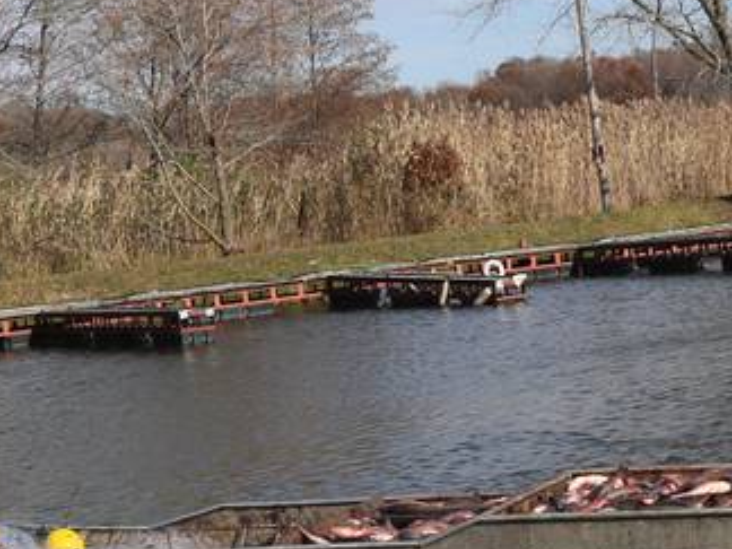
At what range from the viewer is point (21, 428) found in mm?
22927

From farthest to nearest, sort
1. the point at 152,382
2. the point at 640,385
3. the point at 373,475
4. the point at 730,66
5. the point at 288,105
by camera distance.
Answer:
the point at 288,105 > the point at 730,66 > the point at 152,382 > the point at 640,385 > the point at 373,475

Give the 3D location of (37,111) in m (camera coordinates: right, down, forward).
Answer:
(-9.36, -4.63, 53.23)

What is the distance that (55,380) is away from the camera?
1088 inches

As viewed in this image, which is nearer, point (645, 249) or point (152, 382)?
point (152, 382)

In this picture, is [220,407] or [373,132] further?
[373,132]

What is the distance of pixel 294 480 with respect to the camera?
683 inches

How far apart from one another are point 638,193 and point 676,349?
2066cm

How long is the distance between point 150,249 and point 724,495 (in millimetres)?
30437

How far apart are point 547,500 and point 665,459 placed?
3.53 meters

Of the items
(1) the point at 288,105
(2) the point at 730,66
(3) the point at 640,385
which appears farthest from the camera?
(1) the point at 288,105

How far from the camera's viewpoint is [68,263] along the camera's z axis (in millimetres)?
40616

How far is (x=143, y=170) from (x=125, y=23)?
15.7 ft

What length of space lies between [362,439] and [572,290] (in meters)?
15.7

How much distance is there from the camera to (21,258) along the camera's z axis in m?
40.1

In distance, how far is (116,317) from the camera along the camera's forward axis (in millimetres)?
32324

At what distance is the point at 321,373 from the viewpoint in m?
25.4

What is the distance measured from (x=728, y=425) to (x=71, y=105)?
115ft

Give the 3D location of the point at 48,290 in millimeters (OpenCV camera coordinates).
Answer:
(-6335, 331, 37094)

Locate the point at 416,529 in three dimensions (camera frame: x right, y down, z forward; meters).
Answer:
(0.35, 1.79, 12.69)

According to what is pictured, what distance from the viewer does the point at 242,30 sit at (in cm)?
4798

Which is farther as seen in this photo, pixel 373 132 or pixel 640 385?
pixel 373 132

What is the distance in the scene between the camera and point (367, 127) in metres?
44.3
